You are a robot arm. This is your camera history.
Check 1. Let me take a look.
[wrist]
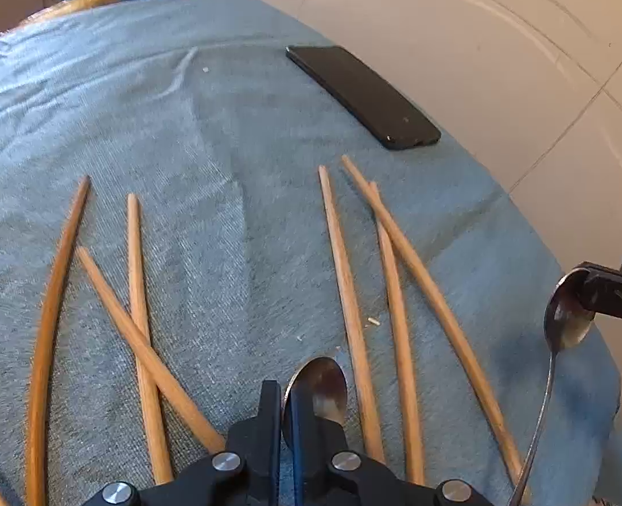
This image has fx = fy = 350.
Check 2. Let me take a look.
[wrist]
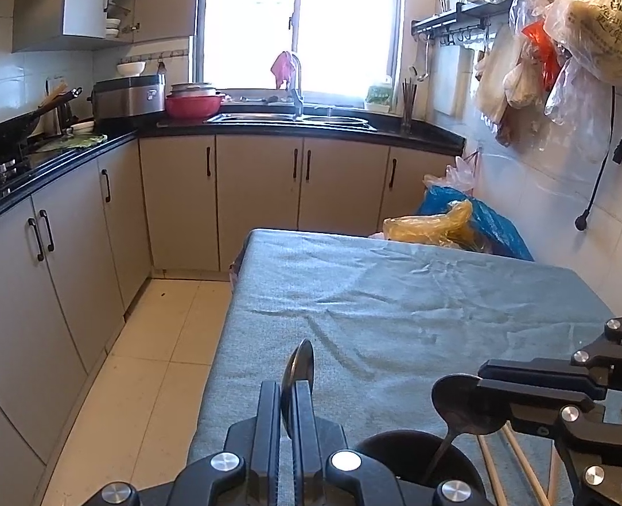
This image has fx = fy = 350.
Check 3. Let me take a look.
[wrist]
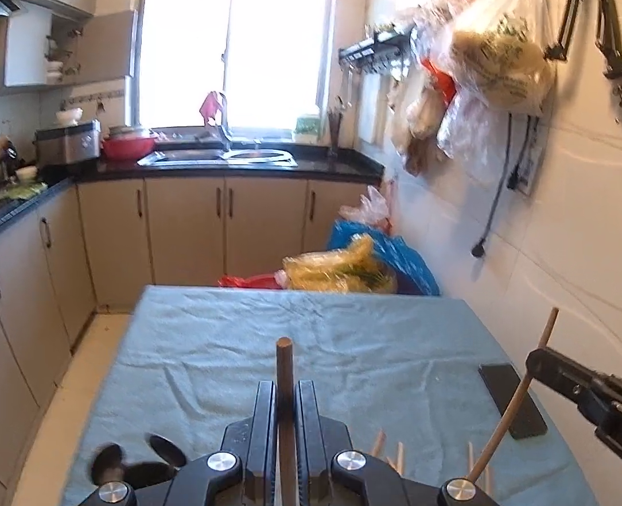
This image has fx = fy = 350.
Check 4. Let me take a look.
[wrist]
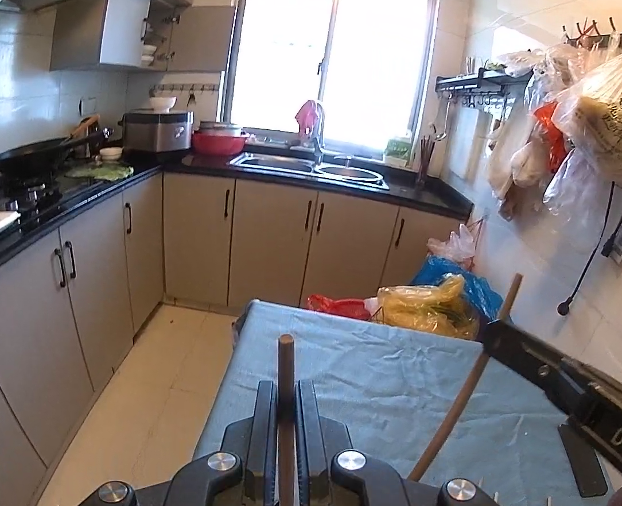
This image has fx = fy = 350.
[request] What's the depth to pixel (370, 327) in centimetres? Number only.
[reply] 67.7
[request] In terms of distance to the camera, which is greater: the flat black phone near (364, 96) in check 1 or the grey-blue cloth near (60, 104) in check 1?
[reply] flat black phone
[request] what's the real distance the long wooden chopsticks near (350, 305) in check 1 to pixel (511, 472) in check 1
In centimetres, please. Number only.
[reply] 13.1
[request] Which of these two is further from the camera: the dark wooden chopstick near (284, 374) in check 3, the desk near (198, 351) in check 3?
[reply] desk
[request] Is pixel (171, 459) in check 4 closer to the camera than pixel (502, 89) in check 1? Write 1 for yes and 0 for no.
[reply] 0
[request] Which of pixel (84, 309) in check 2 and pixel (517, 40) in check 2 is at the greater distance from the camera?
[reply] pixel (84, 309) in check 2
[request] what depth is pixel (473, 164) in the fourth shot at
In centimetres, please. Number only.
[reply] 150.2
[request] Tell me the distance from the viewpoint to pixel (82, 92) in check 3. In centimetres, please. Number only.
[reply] 161.9
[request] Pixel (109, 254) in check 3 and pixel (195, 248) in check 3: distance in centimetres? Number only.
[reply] 44.9
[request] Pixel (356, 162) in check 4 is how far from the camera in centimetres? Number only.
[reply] 193.4
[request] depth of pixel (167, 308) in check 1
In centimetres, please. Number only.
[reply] 14.2
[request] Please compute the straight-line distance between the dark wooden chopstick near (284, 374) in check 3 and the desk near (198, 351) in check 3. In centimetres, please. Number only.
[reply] 44.9
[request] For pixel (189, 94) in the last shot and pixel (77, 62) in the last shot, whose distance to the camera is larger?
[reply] pixel (189, 94) in the last shot
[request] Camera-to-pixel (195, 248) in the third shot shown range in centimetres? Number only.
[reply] 160.4
